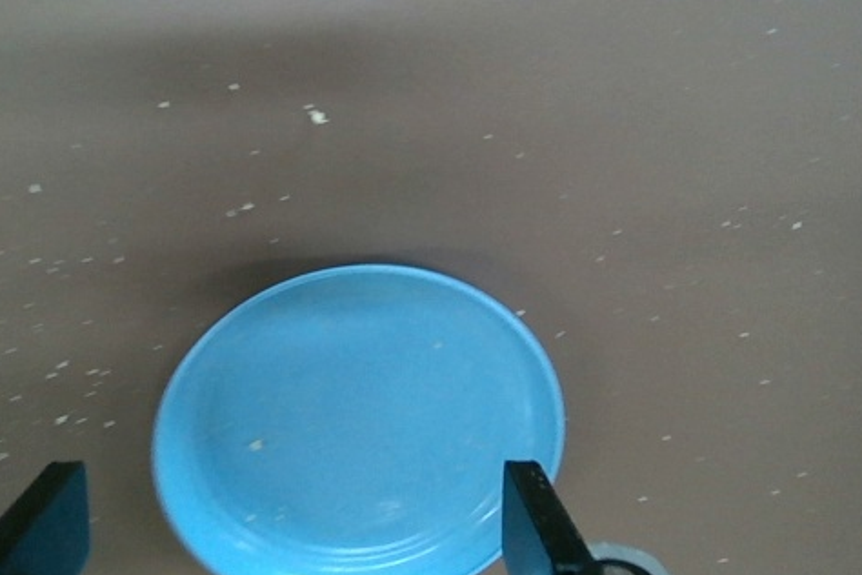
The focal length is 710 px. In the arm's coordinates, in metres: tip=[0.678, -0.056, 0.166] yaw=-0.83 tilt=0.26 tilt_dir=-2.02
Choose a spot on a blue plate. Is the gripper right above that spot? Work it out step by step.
Blue plate: pixel (359, 435)
Where the gripper would land: (281, 223)
Gap right in the image ≈ 0.033 m
Gap up in the image ≈ -0.115 m
Image right, in the arm's axes = (cos(yaw), sin(yaw)) = (cos(-0.83), sin(-0.83)) = (0.675, -0.738)
Image up, in the arm's axes = (-sin(yaw), cos(yaw)) = (0.738, 0.675)
Move = gap right × image right + gap up × image up = 0.033 × (0.675, -0.738) + (-0.115) × (0.738, 0.675) = (-0.063, -0.102) m
Target = tip + move = (0.678, -0.056) + (-0.063, -0.102) = (0.615, -0.158) m
Length of the move = √((-0.063)² + (-0.102)²) = 0.120 m
Lined up (within 0.02 m)? 0.120 ≥ 0.02, so no
